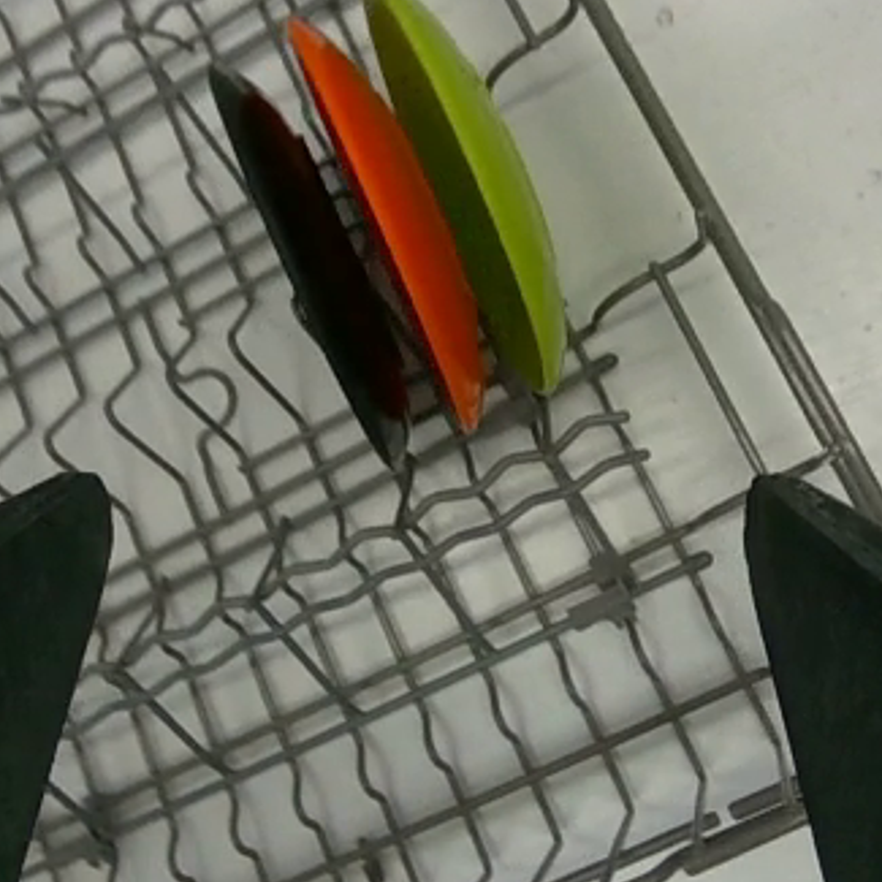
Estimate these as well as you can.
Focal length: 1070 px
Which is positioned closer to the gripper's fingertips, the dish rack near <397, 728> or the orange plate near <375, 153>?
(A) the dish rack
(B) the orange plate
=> B
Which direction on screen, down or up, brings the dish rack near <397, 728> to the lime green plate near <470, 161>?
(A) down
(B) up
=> B
